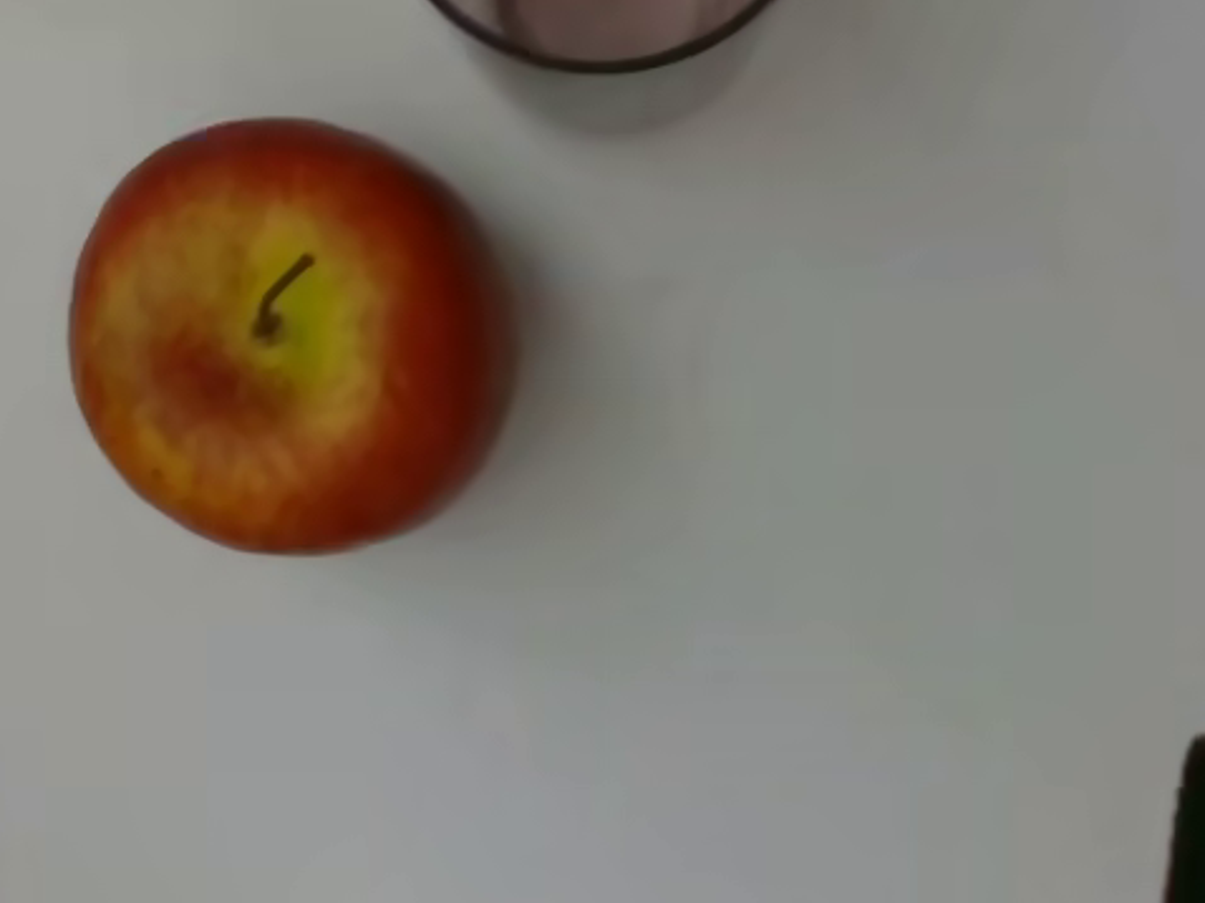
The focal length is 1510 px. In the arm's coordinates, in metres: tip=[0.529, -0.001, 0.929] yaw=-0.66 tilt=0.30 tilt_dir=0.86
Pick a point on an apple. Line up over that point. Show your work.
Apple: pixel (291, 321)
Going straight down, the gripper lands at: (534, 491)
Gap right in the image: about -0.042 m
Gap up in the image: about 0.037 m
Image right, in the arm's axes = (cos(yaw), sin(yaw)) = (cos(-0.66), sin(-0.66)) = (0.790, -0.613)
Image up, in the arm's axes = (-sin(yaw), cos(yaw)) = (0.613, 0.790)
Move = gap right * image right + gap up * image up = -0.042 * (0.790, -0.613) + 0.037 * (0.613, 0.790) = (-0.010, 0.055) m
Target = tip + move = (0.529, -0.001) + (-0.010, 0.055) = (0.519, 0.054) m
Distance to move = sqrt((-0.010)^2 + 0.055^2) = 0.056 m
Already lined up (within 0.02 m)? 0.056 >= 0.02, so no
